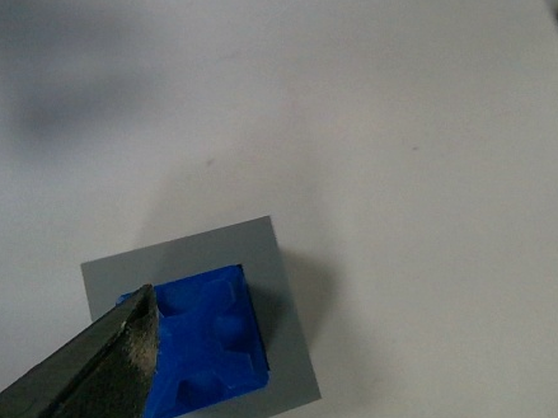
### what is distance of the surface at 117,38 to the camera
36 centimeters

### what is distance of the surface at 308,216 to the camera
34 centimeters

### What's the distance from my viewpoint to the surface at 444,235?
36 centimeters

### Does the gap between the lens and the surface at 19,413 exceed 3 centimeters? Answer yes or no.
Yes

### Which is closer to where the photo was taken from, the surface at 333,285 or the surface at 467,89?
The surface at 333,285

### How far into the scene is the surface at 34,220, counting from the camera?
32 centimeters

